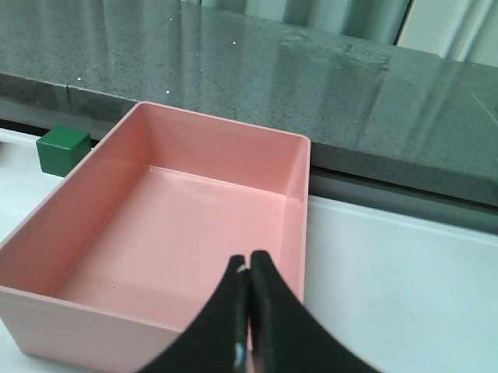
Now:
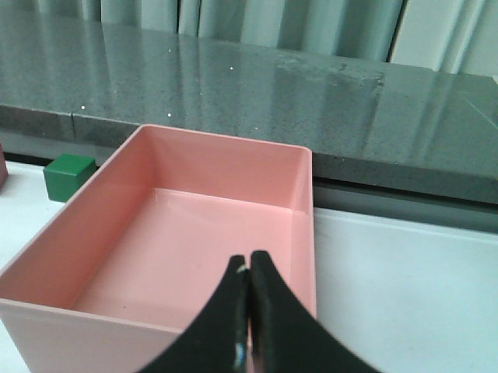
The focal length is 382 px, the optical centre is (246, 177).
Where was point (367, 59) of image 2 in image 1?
[374, 40]
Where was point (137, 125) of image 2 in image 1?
[134, 101]
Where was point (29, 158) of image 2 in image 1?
[22, 126]
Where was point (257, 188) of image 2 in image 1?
[252, 173]
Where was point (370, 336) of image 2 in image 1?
[353, 329]
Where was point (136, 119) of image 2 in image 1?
[134, 94]
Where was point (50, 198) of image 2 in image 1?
[43, 170]
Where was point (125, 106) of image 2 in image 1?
[123, 80]
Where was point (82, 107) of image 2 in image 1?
[78, 78]
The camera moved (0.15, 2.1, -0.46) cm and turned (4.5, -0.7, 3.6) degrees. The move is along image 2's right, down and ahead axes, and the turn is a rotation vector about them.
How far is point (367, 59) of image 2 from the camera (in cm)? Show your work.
In image 1: (374, 40)
Lens distortion: small
With the camera's turn undone = (374, 40) rotated by (-4.5, 0.7, -3.6) degrees = (368, 65)
Disparity in y = 65 - 59 = 6 px, too small to triangulate
Estimated depth: about 109.5 cm
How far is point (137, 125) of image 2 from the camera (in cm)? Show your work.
In image 1: (134, 101)
Lens distortion: small
With the camera's turn undone = (134, 101) rotated by (-4.5, 0.7, -3.6) degrees = (137, 139)
Disparity in y = 139 - 125 = 14 px
Pixels from centre = 139 - 177 = -38 px
Depth = (focal length * move down - pixels from centre * move ahead) / disparity = (382 * 2.1 - (-38) * (-0.46)) / 14 = (802.2 - 17.48) / 14 = 784.72 / 14 = 56.1 cm
